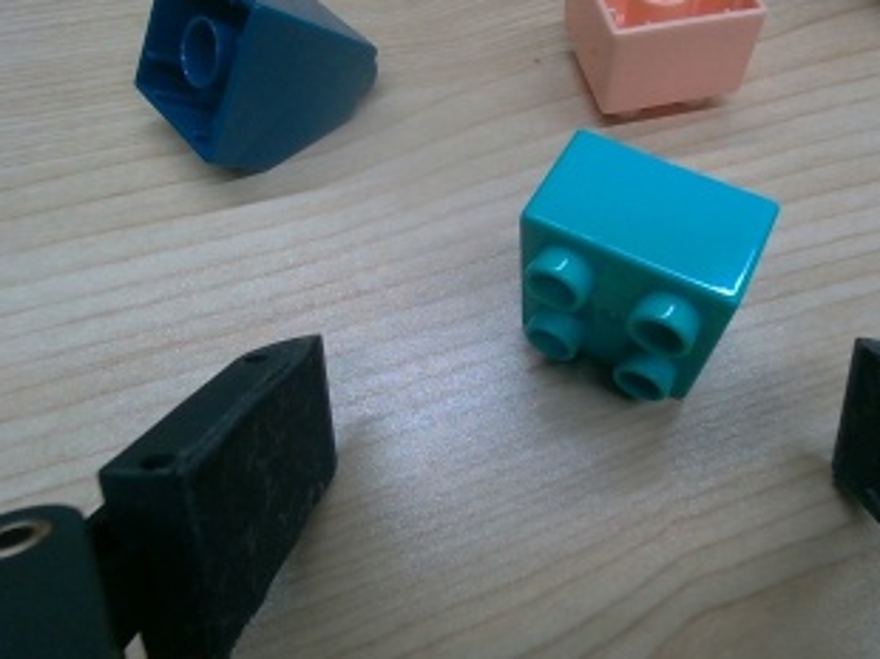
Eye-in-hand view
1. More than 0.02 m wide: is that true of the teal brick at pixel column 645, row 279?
Yes
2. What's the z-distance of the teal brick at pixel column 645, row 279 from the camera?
0.083 m
